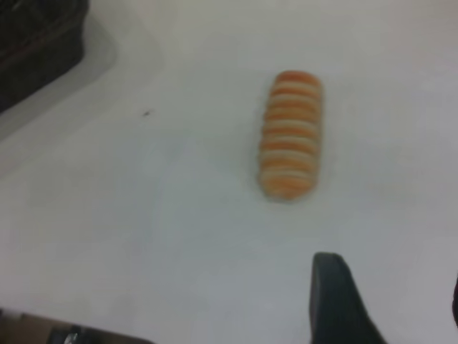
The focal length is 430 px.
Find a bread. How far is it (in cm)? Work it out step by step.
Location: (290, 145)
Edge pixels: (262, 133), (320, 137)
Apparent size = √((320 - 262)² + (137 - 133)²) = 58 px
True size ≈ 5.9 cm
Distance = focal length · true size / apparent size = 430 · 5.9 / 58 = 43.7 cm
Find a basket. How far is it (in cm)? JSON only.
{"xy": [41, 46], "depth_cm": 49.3}
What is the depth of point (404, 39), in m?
0.528
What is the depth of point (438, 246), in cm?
42.7
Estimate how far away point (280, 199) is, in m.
0.465
